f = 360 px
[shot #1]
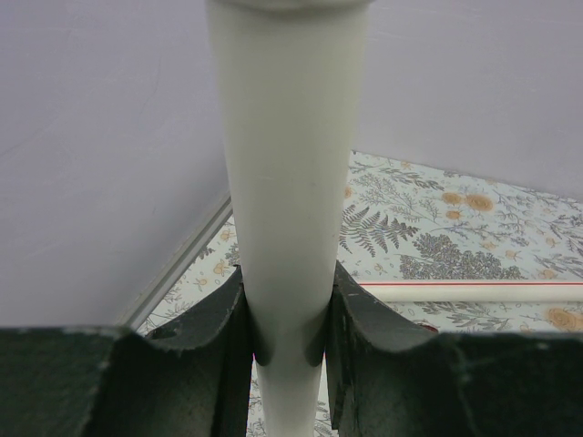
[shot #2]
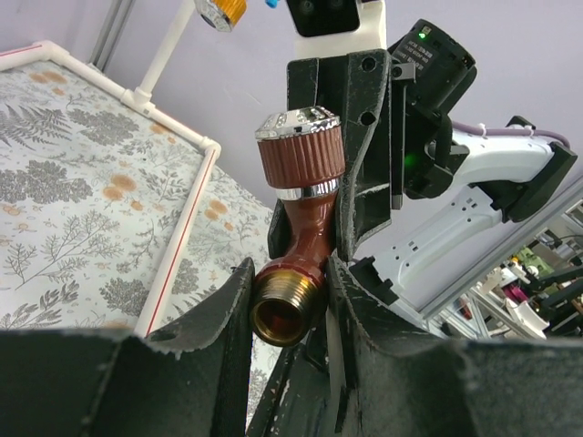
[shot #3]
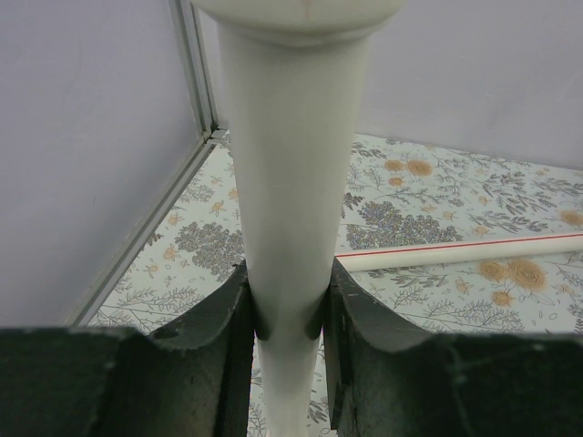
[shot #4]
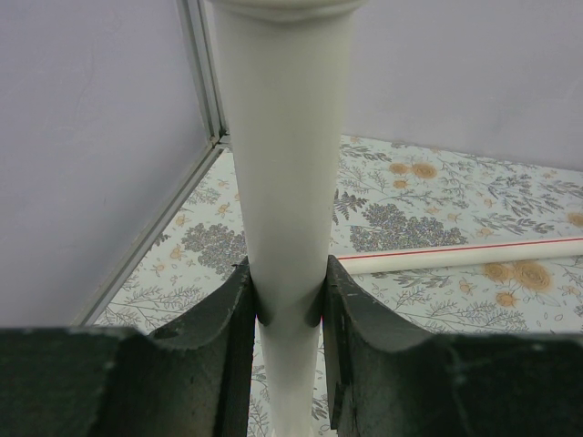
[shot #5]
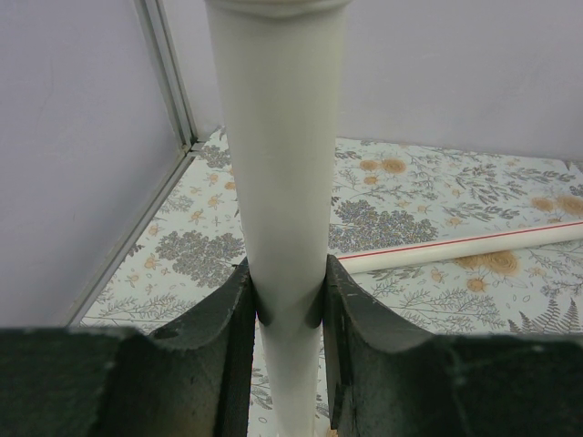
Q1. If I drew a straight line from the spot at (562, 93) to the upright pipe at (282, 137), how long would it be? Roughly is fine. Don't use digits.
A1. Sixty-two centimetres.

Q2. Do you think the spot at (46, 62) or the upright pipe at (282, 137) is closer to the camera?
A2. The upright pipe at (282, 137).

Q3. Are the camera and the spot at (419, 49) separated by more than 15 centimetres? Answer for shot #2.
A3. Yep.

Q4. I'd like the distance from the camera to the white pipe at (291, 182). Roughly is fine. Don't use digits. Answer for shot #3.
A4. Eight centimetres.

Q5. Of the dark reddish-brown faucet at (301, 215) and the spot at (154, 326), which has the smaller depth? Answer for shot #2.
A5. The dark reddish-brown faucet at (301, 215).

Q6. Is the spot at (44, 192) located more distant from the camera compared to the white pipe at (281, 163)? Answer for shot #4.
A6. Yep.

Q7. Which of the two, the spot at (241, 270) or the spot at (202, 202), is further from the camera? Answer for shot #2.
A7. The spot at (202, 202).

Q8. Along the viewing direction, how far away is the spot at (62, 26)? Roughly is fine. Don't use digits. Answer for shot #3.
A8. Thirty-six centimetres.

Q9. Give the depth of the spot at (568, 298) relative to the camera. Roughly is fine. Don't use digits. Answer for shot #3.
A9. Forty-one centimetres.

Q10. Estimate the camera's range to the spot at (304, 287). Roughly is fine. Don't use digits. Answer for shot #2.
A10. Twelve centimetres.

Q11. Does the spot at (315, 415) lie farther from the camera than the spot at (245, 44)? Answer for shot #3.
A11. Yep.

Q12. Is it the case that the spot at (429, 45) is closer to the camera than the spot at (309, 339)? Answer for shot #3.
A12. Nope.

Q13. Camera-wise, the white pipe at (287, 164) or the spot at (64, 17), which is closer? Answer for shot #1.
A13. The white pipe at (287, 164).

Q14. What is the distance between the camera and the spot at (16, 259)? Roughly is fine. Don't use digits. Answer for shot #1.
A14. Thirty-one centimetres.

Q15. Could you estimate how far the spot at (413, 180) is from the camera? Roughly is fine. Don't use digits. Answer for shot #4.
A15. Fifty-six centimetres.

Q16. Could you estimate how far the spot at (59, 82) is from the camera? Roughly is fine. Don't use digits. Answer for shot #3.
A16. Thirty-seven centimetres.

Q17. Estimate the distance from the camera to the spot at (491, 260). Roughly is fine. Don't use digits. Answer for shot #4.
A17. Forty-four centimetres.

